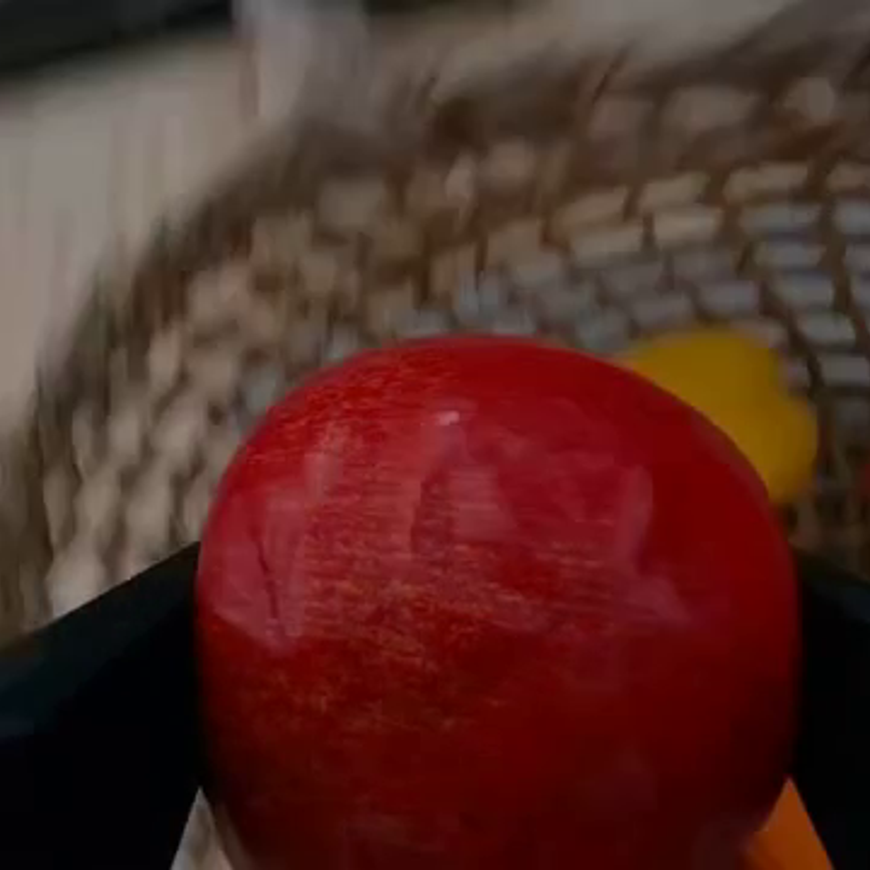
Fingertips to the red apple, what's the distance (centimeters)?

3.0

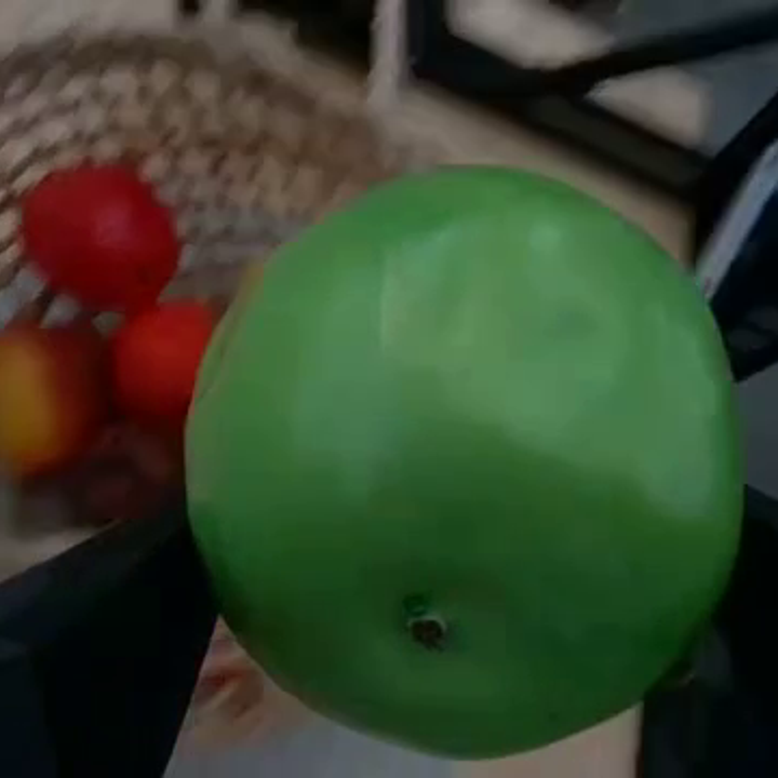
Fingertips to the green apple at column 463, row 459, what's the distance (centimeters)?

4.0

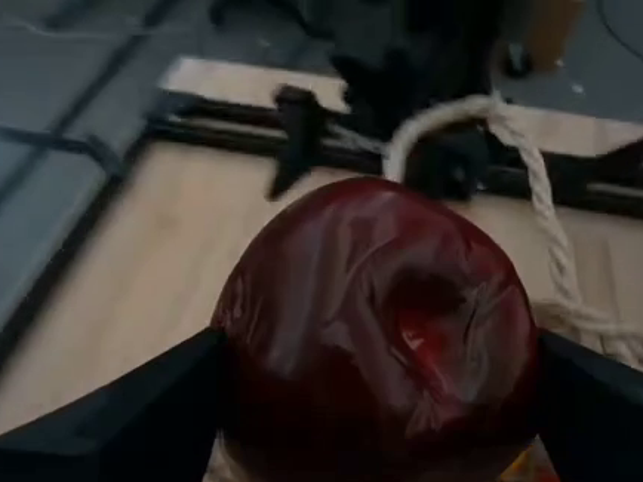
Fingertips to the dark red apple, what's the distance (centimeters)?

2.7

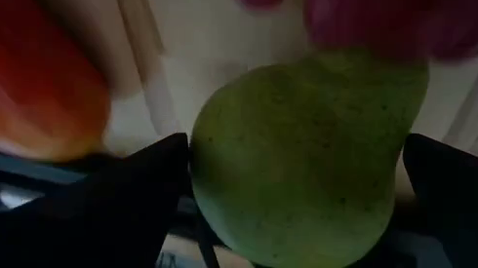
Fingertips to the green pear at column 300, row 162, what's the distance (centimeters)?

2.4

